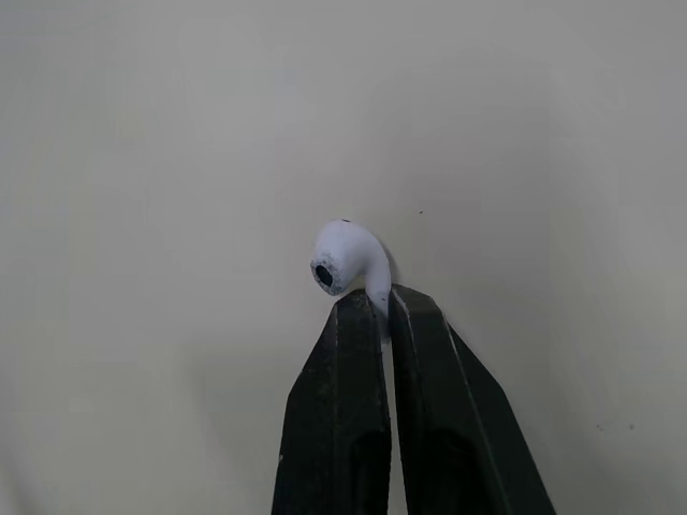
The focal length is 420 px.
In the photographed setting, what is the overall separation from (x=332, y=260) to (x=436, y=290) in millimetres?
29

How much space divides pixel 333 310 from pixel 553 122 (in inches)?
2.87

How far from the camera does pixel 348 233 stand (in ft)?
0.332

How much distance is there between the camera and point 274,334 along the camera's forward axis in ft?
0.354

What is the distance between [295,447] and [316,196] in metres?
0.063

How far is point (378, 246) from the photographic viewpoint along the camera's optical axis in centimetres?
10.3

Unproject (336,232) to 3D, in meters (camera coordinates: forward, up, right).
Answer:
(0.102, 0.006, -0.002)

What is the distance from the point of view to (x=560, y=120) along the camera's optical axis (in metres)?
0.103

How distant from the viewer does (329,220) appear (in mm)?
106

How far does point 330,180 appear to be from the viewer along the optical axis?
0.106 meters

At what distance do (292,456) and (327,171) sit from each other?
69 millimetres

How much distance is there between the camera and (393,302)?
88mm

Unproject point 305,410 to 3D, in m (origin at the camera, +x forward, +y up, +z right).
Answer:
(0.064, -0.023, -0.006)

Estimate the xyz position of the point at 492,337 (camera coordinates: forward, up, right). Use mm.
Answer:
(106, -20, 37)

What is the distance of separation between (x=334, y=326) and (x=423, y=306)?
0.060 feet

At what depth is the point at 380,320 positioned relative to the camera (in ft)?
0.302

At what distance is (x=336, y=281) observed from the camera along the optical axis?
0.096m
